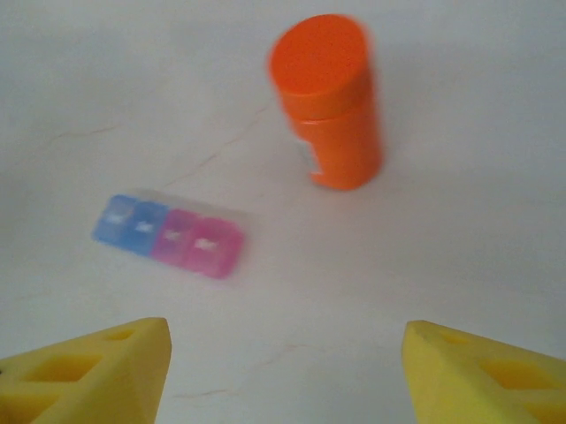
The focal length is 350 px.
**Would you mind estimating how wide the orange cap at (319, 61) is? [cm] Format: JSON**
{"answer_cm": 4.5}

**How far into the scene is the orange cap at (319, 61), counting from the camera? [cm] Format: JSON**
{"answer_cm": 16.1}

